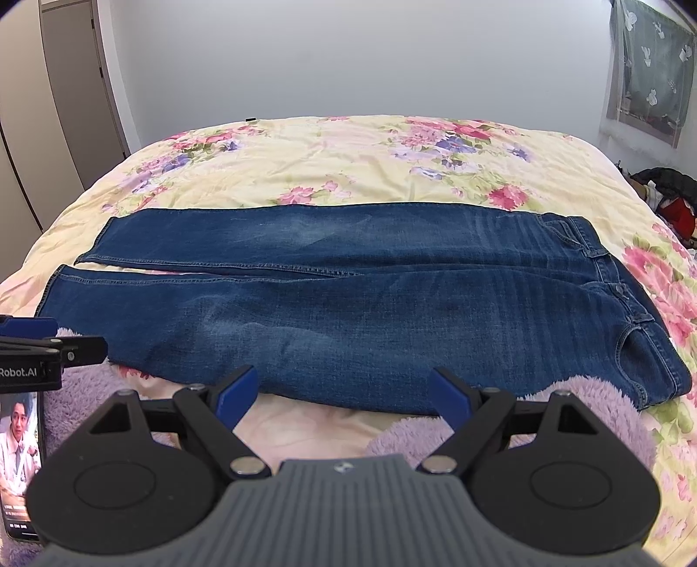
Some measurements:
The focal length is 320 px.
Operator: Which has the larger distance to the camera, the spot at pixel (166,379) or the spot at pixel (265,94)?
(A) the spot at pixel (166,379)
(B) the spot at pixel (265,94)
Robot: (B)
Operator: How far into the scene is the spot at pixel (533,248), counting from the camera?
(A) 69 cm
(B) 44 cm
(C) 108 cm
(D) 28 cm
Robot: (B)
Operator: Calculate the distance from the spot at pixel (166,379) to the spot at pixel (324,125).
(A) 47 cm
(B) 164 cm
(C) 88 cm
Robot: (C)
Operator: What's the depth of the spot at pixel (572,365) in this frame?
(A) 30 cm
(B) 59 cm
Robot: (A)
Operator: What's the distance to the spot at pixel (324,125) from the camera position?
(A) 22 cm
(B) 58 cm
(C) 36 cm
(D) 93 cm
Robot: (D)
